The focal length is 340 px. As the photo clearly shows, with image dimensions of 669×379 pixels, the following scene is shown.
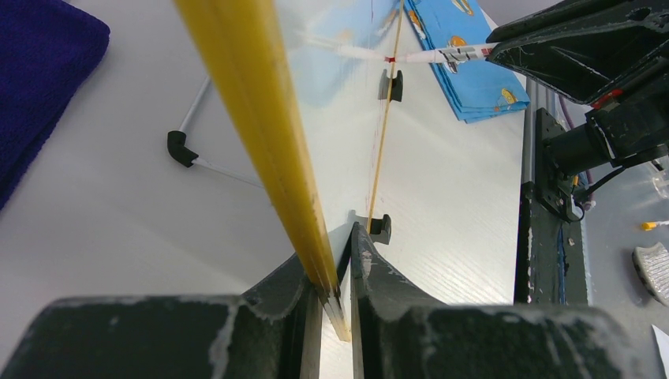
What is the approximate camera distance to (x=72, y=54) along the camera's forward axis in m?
0.203

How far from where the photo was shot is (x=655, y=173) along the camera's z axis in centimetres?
80.4

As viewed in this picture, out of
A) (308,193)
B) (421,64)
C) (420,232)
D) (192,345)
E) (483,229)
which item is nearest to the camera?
(192,345)

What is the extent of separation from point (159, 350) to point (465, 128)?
44.3 centimetres

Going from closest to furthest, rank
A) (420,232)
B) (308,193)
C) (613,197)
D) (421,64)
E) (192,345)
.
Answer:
(192,345) < (308,193) < (420,232) < (421,64) < (613,197)

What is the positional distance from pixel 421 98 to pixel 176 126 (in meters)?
0.274

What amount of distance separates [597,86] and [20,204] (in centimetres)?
36.1

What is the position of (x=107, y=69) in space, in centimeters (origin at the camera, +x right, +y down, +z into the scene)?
(-15.1, -7.9, 21.9)

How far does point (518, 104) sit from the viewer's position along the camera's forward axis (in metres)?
0.512

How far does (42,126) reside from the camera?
7.25 inches

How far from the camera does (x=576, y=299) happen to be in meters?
0.411

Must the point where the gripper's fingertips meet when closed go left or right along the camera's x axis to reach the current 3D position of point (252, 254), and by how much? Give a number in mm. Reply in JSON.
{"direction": "left", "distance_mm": 56}

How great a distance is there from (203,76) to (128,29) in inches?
2.22

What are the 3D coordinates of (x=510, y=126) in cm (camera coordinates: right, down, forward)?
(25.0, -9.3, 49.5)

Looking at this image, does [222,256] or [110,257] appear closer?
[110,257]

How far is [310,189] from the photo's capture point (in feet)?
0.216

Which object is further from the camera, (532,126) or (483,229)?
(532,126)

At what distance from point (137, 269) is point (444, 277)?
24.5 cm

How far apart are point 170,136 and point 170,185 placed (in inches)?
1.31

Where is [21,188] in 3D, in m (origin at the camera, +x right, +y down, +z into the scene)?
(-0.165, -0.001, 0.175)

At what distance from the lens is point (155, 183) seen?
0.210 meters

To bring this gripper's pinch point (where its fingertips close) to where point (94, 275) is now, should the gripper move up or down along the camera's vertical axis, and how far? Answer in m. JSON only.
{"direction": "down", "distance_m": 0.026}

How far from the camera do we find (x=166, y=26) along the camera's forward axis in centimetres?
25.3

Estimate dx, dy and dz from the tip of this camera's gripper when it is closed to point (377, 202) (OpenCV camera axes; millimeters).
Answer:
(35, -8, 152)

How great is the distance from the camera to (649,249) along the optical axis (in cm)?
56.7

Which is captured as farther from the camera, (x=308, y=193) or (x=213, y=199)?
(x=213, y=199)

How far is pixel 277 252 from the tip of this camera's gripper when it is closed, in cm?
9.9
